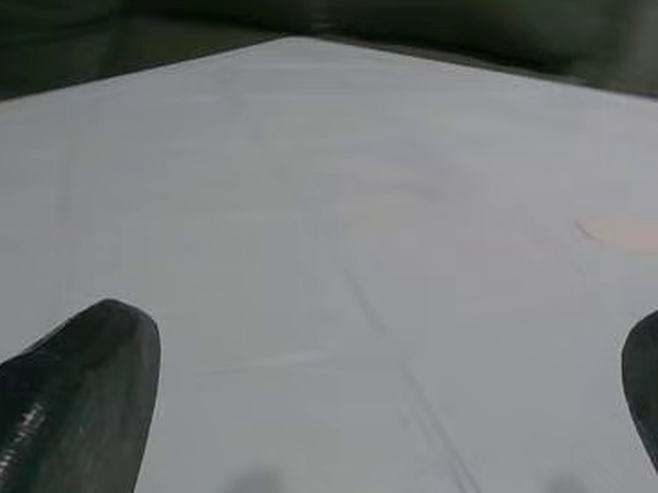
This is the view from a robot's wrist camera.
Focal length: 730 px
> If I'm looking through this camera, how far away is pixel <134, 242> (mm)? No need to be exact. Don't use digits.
two hundred ninety-four millimetres
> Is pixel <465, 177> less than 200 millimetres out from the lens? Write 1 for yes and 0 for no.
0
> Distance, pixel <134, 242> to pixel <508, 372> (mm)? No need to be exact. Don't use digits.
one hundred fifty-five millimetres
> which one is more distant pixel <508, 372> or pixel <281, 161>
pixel <281, 161>
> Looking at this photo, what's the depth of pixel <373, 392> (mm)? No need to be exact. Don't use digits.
two hundred seventeen millimetres
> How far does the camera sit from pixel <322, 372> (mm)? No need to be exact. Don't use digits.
two hundred twenty-four millimetres
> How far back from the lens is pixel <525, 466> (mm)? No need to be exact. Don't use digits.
one hundred ninety-two millimetres
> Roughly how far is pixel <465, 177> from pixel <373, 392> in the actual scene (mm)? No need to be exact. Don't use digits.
two hundred thirty-two millimetres
